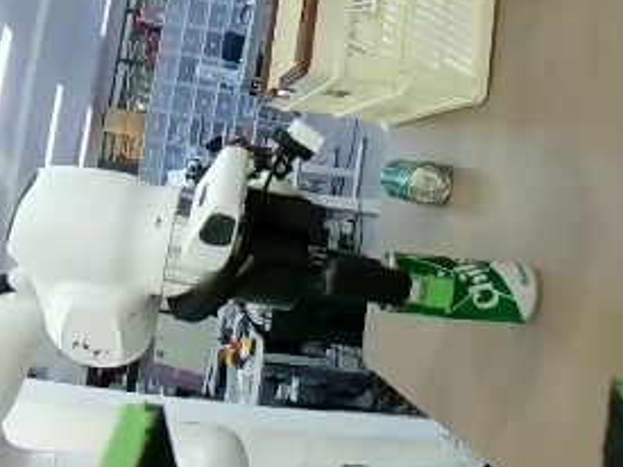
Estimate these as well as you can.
far object the spot at pixel (26, 55) vs the spot at pixel (449, 298)	the spot at pixel (26, 55)
true distance the spot at pixel (513, 259) to the spot at pixel (404, 452)	1.368 metres
the spot at pixel (26, 64) depth estimate	4.970 metres
estimated 3D distance, the spot at pixel (495, 180) to the spot at pixel (497, 193)	0.020 metres
more remote of the spot at pixel (404, 452) and the spot at pixel (513, 259)	the spot at pixel (404, 452)
